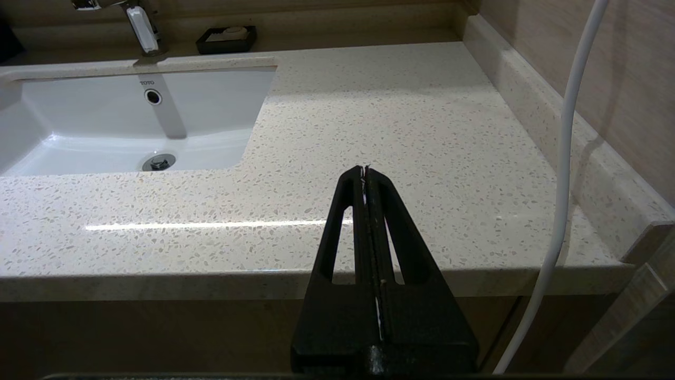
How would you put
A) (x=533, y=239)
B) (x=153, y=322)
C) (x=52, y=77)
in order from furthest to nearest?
(x=52, y=77)
(x=153, y=322)
(x=533, y=239)

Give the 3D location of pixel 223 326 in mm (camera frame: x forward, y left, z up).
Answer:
(293, 101, -118)

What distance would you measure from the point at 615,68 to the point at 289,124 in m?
0.289

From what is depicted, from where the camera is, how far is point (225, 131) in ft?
1.961

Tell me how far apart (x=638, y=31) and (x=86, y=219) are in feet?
1.408

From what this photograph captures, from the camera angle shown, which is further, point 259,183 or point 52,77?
point 52,77

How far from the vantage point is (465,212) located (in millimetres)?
257

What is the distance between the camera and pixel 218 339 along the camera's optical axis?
0.312 meters

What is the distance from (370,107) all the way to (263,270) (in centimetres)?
23.9

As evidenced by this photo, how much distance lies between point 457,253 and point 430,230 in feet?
0.084

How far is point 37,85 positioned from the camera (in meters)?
0.591

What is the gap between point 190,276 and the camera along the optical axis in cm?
23.5

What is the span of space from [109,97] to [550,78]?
0.664m

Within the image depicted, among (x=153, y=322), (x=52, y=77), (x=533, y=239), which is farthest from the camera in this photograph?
(x=52, y=77)

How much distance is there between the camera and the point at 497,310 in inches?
10.16

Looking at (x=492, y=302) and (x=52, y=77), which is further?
(x=52, y=77)

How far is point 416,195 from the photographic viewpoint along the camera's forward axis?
27.5 centimetres

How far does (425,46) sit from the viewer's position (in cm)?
52.2

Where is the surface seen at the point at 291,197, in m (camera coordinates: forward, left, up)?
(0.287, 0.040, -0.005)

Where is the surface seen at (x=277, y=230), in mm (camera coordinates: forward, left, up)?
(257, 47, -30)

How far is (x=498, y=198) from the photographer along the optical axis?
26.5 cm

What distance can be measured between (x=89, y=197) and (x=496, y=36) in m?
0.479

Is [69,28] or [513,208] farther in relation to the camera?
[69,28]
